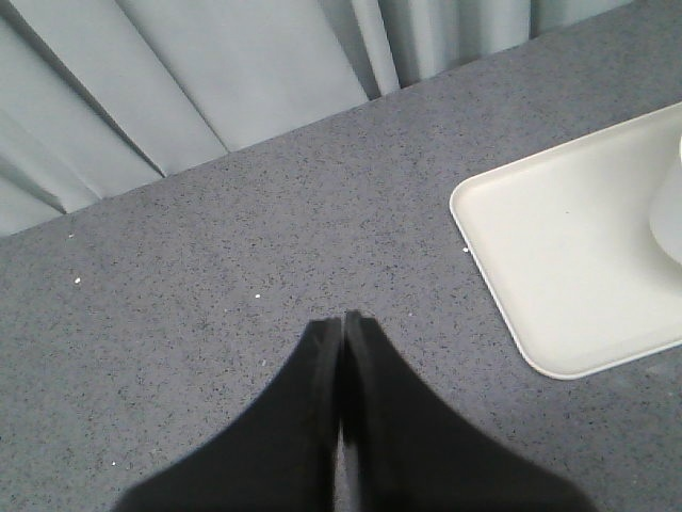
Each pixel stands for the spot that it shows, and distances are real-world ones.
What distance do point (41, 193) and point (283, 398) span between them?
687 millimetres

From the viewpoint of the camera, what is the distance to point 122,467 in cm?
46.2

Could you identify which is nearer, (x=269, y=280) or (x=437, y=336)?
(x=437, y=336)

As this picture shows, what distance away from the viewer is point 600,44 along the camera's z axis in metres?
0.609

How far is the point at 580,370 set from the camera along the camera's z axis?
40.7cm

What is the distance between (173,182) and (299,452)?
0.642m

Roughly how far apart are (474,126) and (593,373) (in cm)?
29.6

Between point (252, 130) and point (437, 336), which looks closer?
point (437, 336)

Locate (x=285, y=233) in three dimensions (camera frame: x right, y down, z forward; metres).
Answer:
(-0.062, 0.001, 0.571)

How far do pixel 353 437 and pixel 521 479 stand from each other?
40mm

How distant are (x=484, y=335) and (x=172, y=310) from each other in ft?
1.038

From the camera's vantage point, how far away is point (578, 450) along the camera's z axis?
378 mm

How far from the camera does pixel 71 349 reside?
553 mm

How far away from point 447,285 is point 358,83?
0.959 ft

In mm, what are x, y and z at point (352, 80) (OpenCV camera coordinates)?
(13, -184, 636)

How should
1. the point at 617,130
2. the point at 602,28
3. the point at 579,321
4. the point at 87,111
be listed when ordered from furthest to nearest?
1. the point at 602,28
2. the point at 87,111
3. the point at 617,130
4. the point at 579,321

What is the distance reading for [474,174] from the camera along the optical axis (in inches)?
21.61

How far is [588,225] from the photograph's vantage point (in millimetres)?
476

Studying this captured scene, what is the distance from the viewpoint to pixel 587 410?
1.286ft

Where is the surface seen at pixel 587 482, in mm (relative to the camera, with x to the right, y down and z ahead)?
(171, 174, 366)

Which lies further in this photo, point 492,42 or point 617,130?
point 492,42

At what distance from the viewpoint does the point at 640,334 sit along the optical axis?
410 mm

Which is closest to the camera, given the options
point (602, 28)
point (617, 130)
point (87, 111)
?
point (617, 130)
